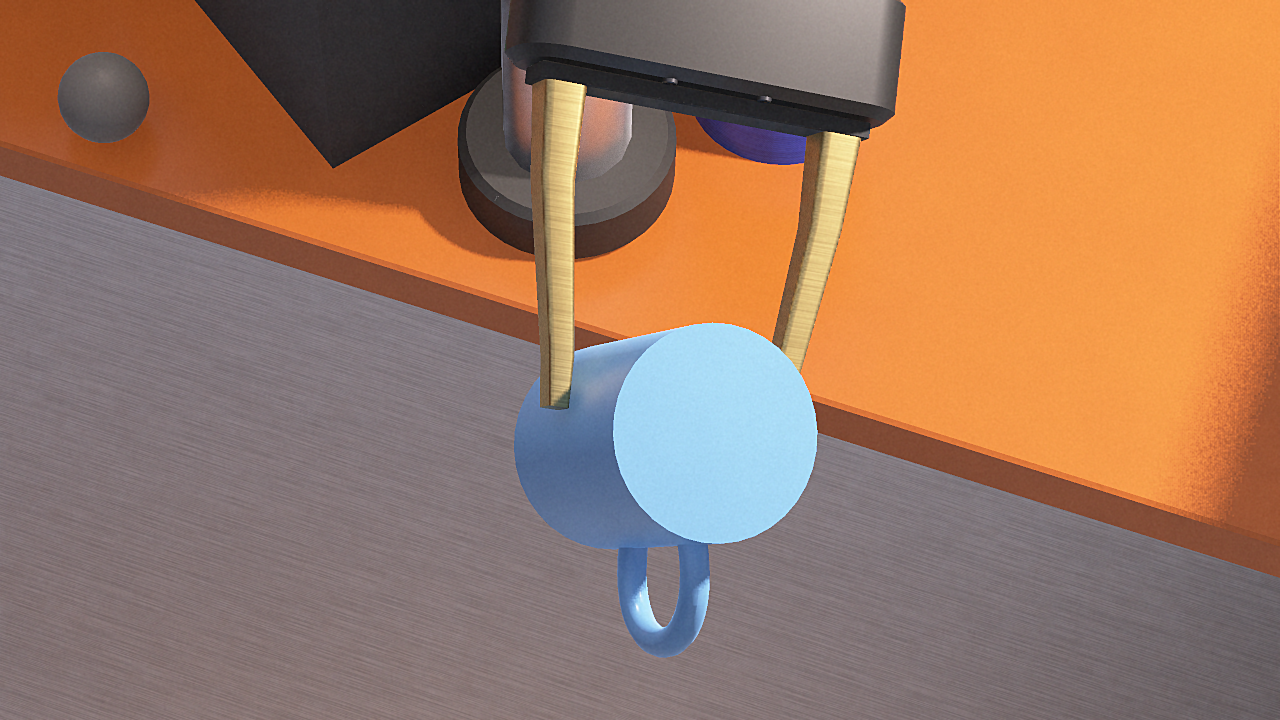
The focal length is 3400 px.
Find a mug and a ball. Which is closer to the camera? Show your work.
Mug: pixel (669, 458), depth ~ 107.6 cm
Ball: pixel (103, 97), depth ~ 157.8 cm
Depths: 107.6 < 157.8
Closer to the camera: mug
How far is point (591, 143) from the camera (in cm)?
154.0
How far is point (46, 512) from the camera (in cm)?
239.2
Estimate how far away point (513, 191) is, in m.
1.559
